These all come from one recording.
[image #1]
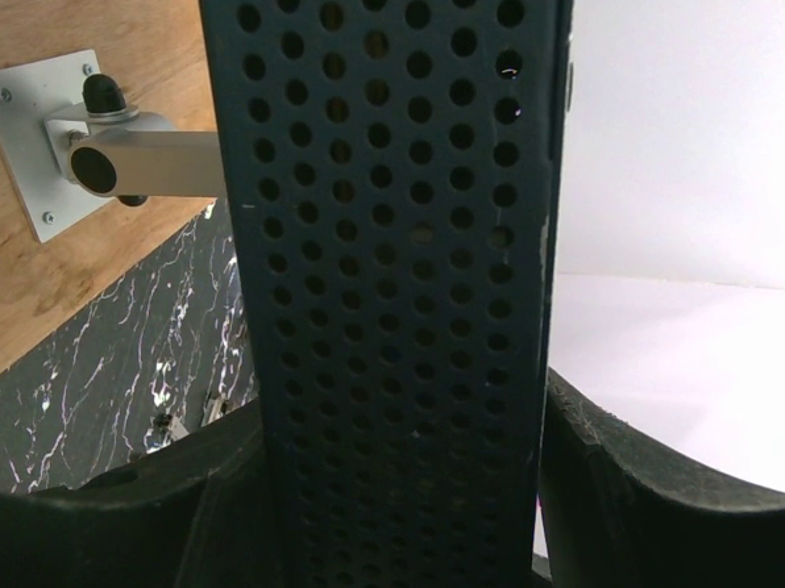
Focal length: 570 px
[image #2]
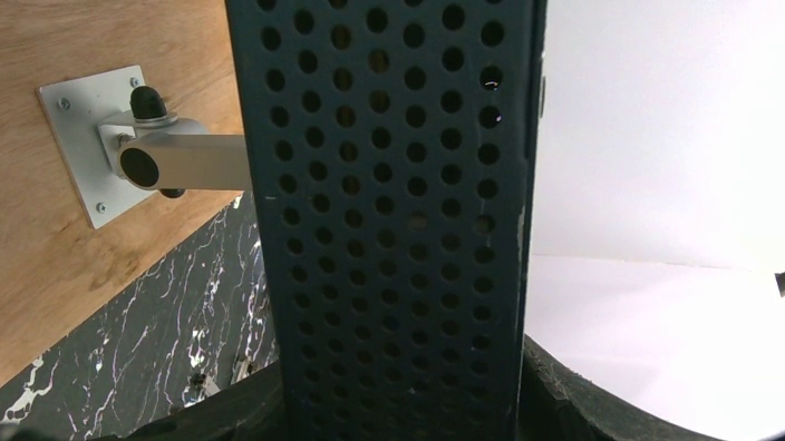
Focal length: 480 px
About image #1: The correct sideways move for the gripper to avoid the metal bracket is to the right.
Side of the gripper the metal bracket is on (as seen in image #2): left
